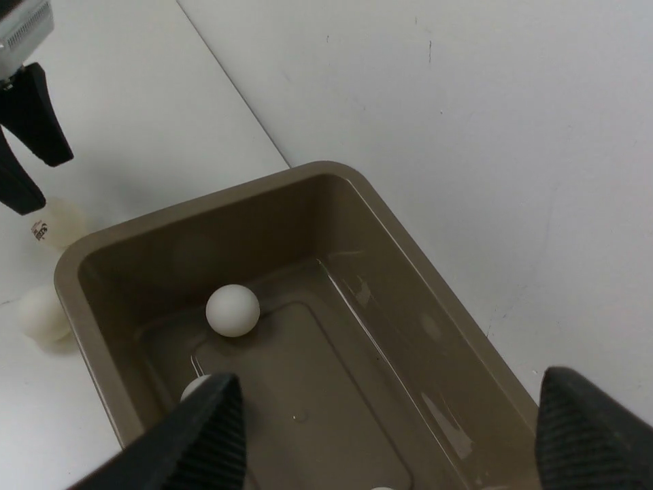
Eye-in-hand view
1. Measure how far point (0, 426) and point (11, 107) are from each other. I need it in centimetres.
22.4 centimeters.
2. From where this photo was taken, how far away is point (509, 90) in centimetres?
31.6 centimeters.
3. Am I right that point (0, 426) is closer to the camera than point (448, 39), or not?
No.
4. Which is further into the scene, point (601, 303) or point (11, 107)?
Point (11, 107).
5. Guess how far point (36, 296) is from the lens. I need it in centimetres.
45.9 centimeters.
